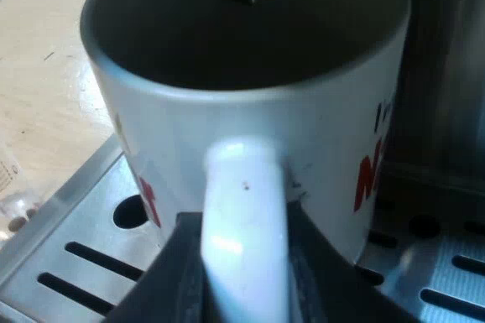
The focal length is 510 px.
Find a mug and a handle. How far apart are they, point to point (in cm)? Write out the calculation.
Mug: pixel (248, 109), depth ≈ 10.7 cm
Handle: pixel (245, 253), depth ≈ 9.1 cm
Gap across the image ≈ 2.6 cm
Depth gap = 10.7 - 9.1 = 1.6 cm
Total distance = √(gap across the image² + depth gap²) = √(2.6² + 1.6²) = 3.1 cm
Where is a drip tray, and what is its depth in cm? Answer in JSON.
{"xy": [70, 266], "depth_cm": 20.0}
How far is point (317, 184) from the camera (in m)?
0.127
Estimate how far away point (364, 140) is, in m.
0.128
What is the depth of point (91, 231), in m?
0.213
